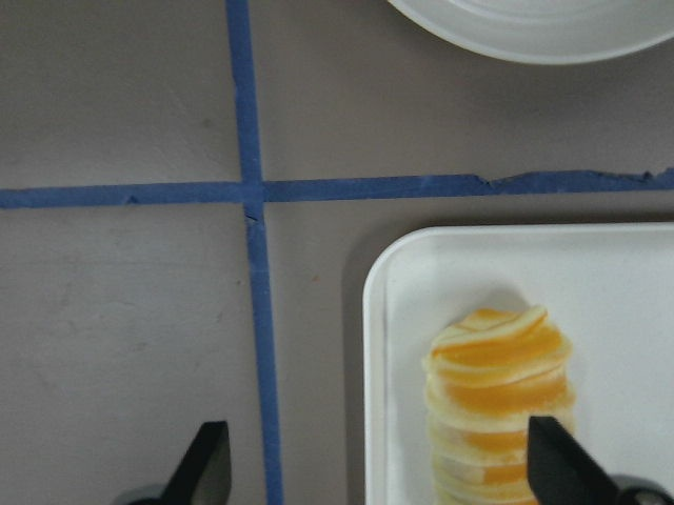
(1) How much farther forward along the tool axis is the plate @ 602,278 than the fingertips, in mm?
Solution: Around 78 mm forward.
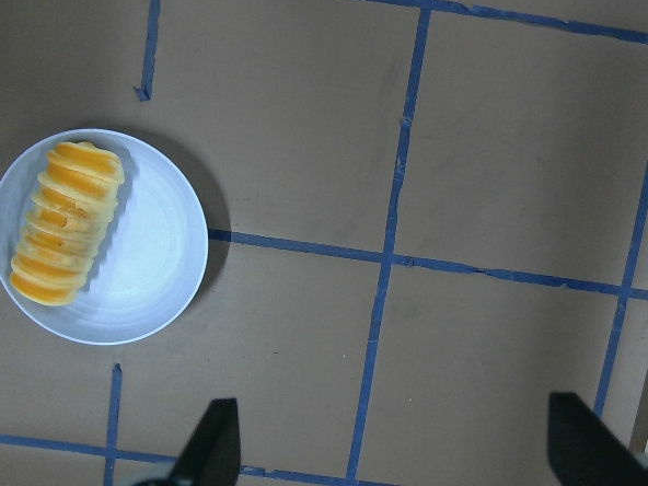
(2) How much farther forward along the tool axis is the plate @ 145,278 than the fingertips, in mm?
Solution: Around 333 mm forward.
